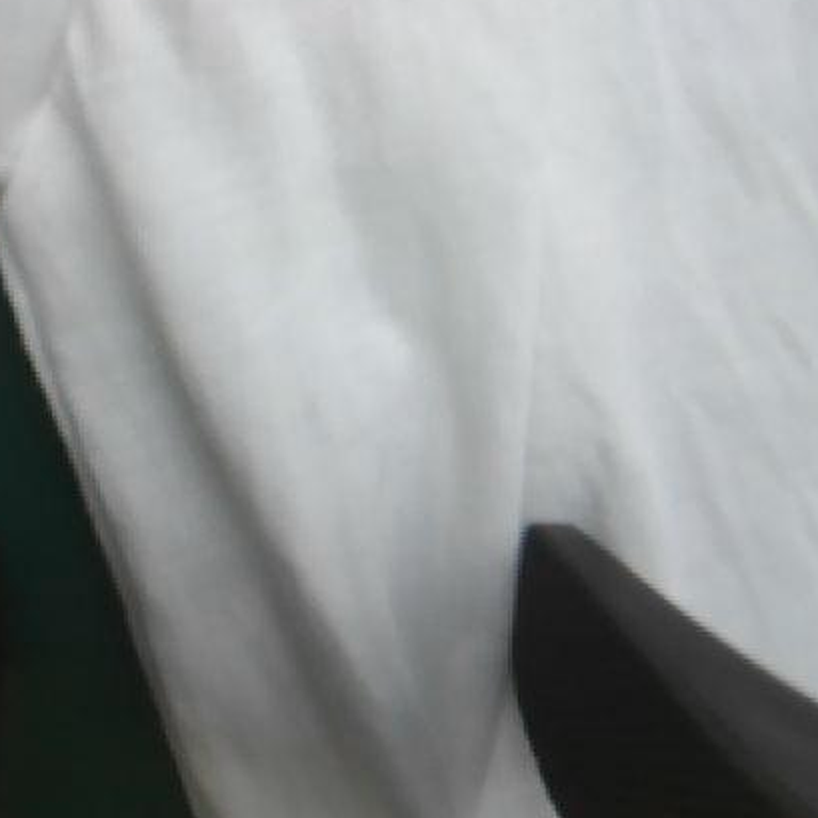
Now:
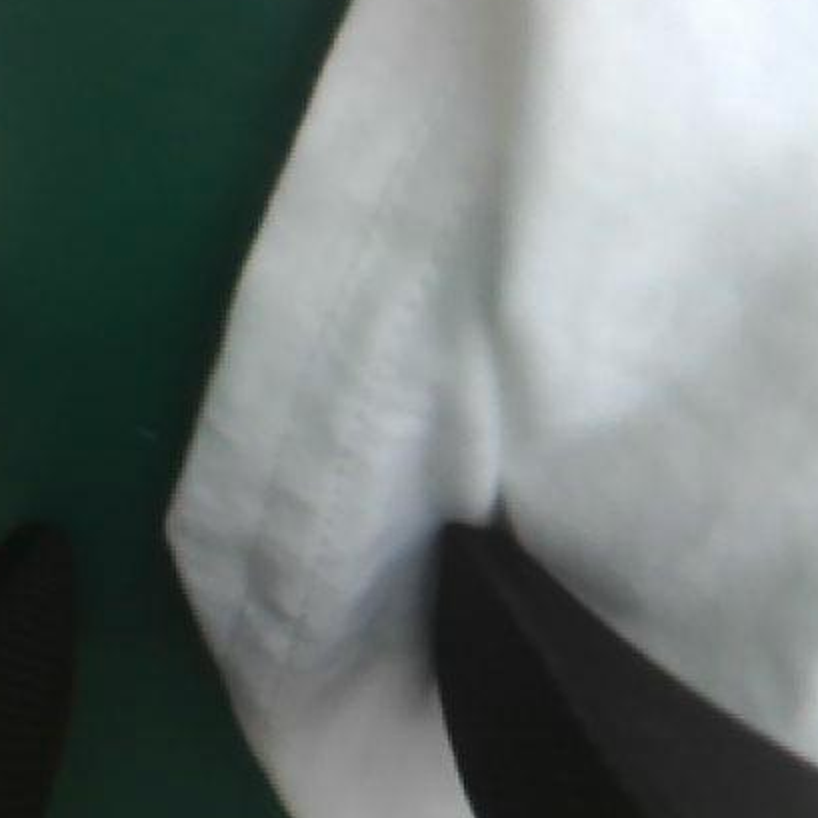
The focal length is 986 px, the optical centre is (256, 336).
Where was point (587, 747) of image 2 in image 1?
on the gripper
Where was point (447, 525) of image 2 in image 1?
on the gripper
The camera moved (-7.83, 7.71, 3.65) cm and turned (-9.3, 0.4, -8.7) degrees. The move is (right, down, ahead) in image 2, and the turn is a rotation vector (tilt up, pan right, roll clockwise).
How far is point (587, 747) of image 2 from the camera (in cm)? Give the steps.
Match in image 1: it moves with the camera, so can't triangulate
Depth by eye ≈ 7.5 cm
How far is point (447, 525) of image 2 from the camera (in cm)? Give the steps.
Match in image 1: it moves with the camera, so can't triangulate
Depth by eye ≈ 11.8 cm
